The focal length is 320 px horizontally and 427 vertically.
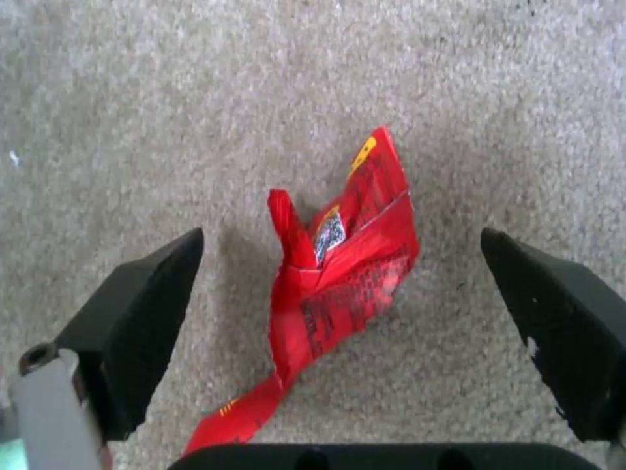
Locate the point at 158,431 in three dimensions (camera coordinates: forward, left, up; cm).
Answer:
(12.4, 6.1, -5.8)

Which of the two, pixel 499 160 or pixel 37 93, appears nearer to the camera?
pixel 499 160

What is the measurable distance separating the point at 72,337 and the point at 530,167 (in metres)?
0.15

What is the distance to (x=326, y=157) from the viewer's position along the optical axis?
13.3 cm

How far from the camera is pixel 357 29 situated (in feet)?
0.46

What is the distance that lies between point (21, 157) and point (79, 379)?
0.421 feet

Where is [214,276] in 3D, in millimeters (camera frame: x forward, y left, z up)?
(130, 41, -13)

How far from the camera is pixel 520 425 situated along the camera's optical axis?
0.11 metres

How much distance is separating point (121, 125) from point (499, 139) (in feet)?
0.54

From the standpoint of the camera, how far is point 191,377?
12.6 centimetres

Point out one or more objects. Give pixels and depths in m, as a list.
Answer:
- crumpled red wrapper [340,274]: 0.111 m

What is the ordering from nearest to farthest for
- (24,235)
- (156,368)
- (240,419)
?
(156,368) → (240,419) → (24,235)

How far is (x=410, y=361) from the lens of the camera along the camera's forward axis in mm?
120

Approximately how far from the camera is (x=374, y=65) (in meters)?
0.14

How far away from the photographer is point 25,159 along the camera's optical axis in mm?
144

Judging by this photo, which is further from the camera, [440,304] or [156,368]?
[440,304]

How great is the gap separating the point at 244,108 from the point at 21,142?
105 mm

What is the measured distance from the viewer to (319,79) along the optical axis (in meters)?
0.14
